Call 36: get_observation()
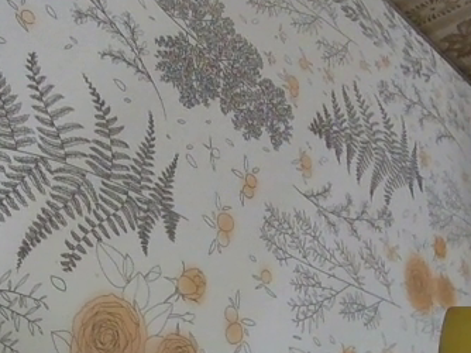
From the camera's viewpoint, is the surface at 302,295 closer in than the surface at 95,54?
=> no
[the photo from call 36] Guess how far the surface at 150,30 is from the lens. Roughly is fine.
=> About 32 centimetres.
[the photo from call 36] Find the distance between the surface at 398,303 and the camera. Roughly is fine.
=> I'd estimate 43 centimetres.
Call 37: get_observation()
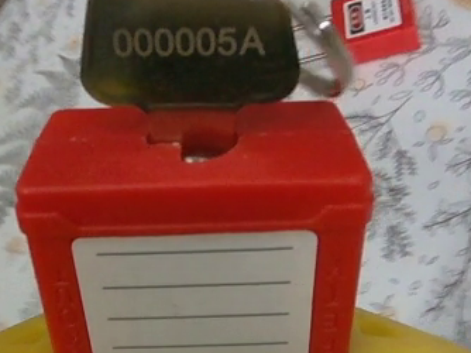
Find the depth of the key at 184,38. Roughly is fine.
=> Estimated at 6 centimetres.
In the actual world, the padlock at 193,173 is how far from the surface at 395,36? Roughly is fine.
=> Just about 27 centimetres.
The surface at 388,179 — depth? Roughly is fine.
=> It's roughly 29 centimetres from the lens.
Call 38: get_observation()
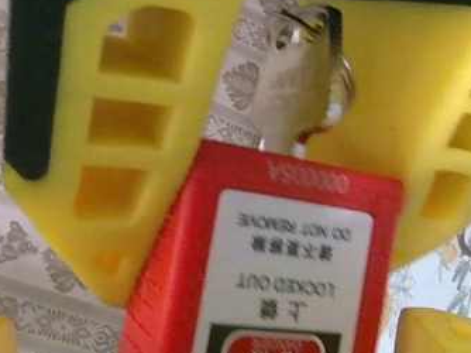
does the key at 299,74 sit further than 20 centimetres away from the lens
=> no
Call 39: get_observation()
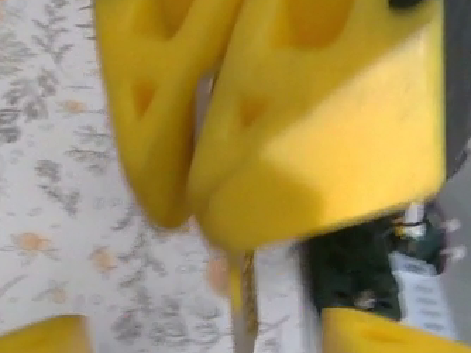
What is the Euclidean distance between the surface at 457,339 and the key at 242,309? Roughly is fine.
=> It's about 39 centimetres.
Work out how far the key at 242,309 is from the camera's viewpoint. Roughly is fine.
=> About 9 centimetres from the camera.
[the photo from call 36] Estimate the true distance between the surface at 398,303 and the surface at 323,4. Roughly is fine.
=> Best guess: 25 centimetres.
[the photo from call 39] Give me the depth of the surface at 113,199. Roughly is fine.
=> Close to 39 centimetres.
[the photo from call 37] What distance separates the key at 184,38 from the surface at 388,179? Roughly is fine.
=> They're about 25 centimetres apart.
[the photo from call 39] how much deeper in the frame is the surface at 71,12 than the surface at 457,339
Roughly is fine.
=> Approximately 10 centimetres.
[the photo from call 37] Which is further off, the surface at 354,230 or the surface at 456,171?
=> The surface at 456,171 lies farther out.
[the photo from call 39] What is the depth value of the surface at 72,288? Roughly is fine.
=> The surface at 72,288 sits about 34 centimetres away.
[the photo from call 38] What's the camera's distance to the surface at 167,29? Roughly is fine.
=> Approximately 7 centimetres.
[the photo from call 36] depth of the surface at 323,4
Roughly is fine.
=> About 46 centimetres from the camera.
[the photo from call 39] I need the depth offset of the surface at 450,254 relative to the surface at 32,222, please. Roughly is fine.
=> by 14 centimetres
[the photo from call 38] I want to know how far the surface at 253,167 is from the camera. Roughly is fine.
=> That's 8 centimetres.
